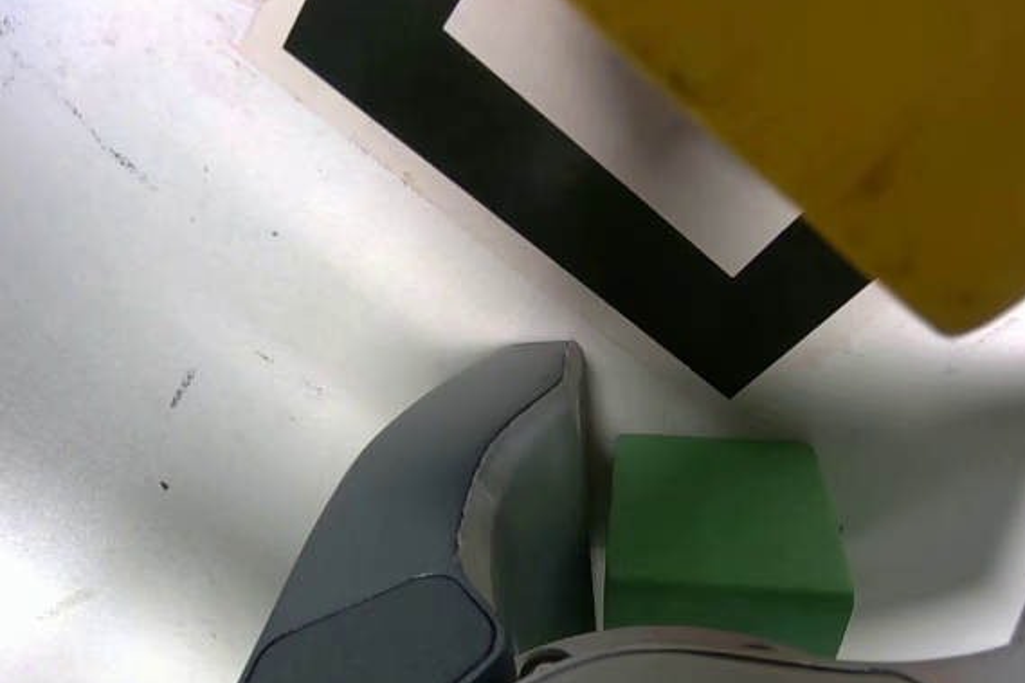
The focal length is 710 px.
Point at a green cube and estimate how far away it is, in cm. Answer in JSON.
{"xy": [721, 532], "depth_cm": 12.1}
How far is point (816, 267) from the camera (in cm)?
12.0
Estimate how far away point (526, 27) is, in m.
0.10
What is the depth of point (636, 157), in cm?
11.2
